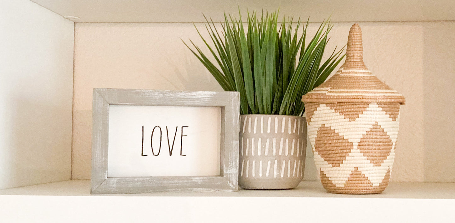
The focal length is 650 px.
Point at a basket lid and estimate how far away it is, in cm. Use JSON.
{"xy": [353, 79], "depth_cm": 88.4}
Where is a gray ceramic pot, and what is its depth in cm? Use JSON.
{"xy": [272, 152], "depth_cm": 92.2}
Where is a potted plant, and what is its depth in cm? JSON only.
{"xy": [268, 90], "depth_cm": 93.4}
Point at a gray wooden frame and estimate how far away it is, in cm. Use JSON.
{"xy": [164, 182], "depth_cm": 87.2}
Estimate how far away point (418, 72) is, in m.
1.11
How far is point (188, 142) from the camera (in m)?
0.91
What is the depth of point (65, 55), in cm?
110.2
